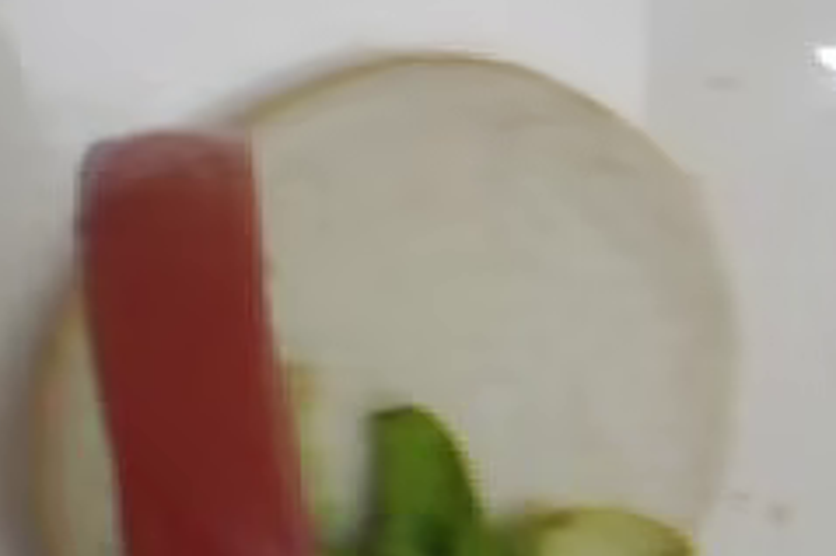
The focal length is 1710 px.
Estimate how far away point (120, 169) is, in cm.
11.6
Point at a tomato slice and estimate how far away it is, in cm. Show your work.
Position in the image: (218, 536)
Opposite edges: (121, 515), (297, 488)
Apparent span = √((297 − 121)² + (515 − 488)²) = 178 px
Physical span ≈ 1.1 cm
Distance from the camera = focal length × physical span / apparent span = 1710 × 1.1 / 178 = 10.6 cm
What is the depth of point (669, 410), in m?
0.23
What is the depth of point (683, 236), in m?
0.22
